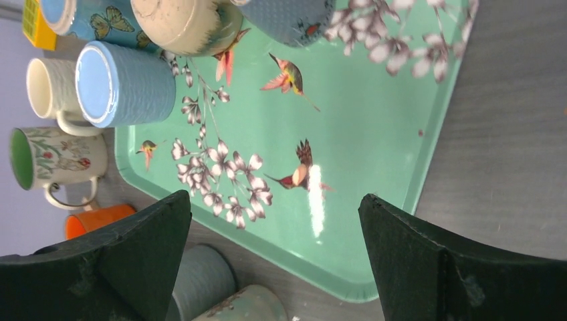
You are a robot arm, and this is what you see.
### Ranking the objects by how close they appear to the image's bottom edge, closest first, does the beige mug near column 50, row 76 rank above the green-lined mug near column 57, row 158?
No.

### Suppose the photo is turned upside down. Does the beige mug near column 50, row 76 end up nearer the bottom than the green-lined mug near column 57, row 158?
Yes.

